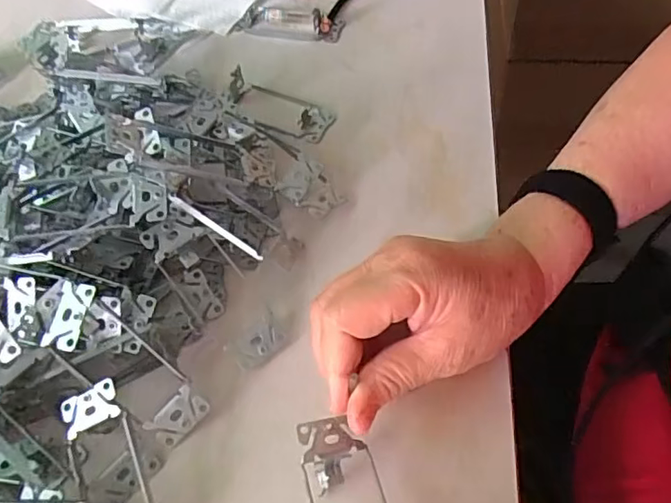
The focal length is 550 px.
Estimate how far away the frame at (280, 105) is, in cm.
43.9
